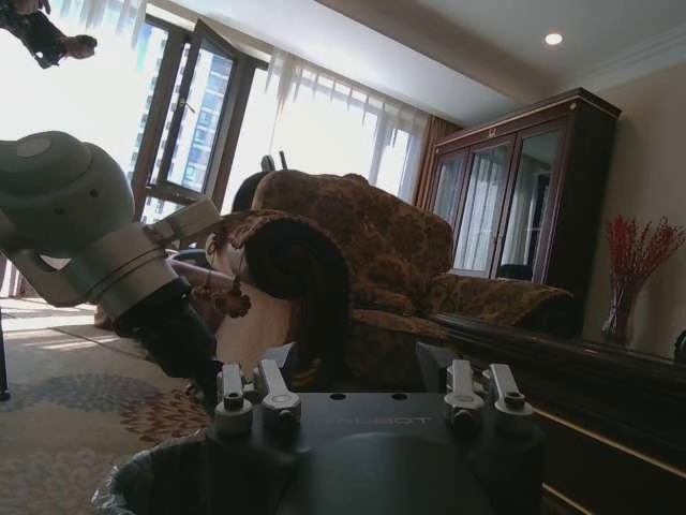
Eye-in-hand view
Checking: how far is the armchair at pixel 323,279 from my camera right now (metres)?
1.10 meters
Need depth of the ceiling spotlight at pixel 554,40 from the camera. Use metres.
2.92 meters
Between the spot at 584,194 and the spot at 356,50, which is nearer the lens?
the spot at 584,194
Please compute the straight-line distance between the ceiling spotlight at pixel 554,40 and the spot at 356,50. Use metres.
1.42 meters
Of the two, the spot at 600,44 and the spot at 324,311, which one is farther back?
the spot at 600,44
